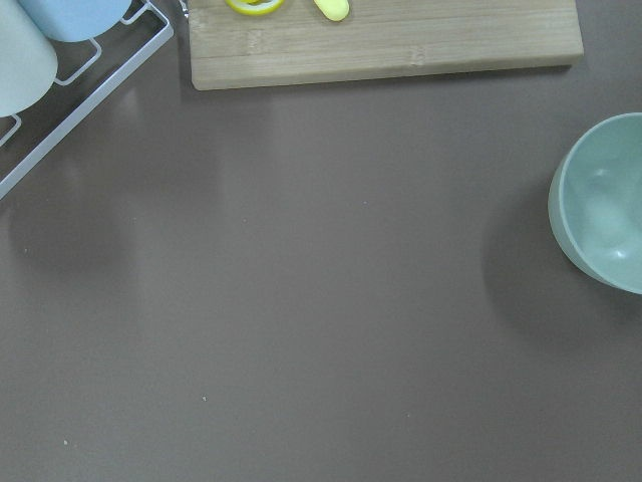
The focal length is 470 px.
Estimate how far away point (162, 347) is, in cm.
36.9
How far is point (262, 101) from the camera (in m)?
0.396
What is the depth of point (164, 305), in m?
0.373
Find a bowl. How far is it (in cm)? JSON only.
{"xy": [596, 186], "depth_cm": 39.3}
